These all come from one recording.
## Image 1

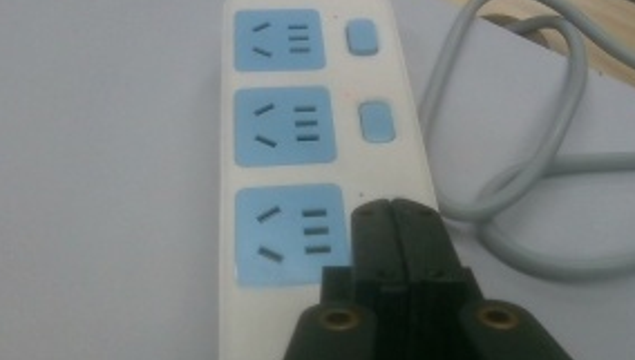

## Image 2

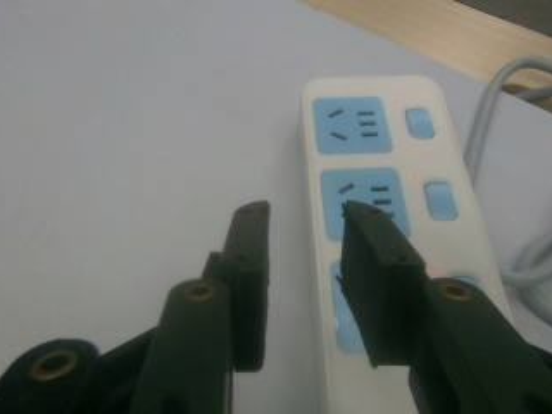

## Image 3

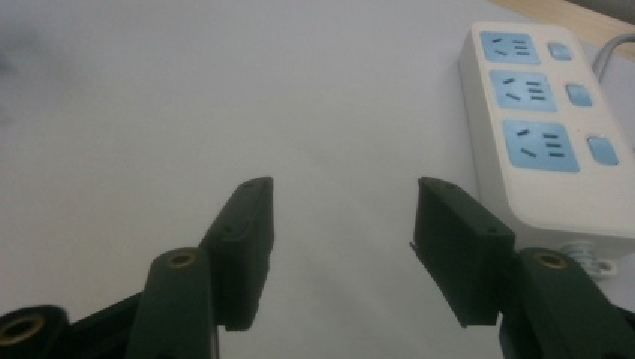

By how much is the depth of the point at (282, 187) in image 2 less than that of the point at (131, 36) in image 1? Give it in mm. 38
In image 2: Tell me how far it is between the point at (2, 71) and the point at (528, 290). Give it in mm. 320
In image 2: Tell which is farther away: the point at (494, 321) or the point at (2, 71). point at (2, 71)
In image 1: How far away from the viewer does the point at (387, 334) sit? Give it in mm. 77
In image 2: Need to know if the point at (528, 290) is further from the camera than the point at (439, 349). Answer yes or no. yes
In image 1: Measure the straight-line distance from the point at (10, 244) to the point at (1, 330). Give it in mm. 31
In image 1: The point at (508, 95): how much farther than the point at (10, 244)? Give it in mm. 45
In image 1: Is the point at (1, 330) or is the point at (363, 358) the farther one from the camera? point at (1, 330)
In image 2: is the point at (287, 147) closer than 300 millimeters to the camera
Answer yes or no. yes
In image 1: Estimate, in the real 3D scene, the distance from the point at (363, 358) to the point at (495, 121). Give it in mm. 179
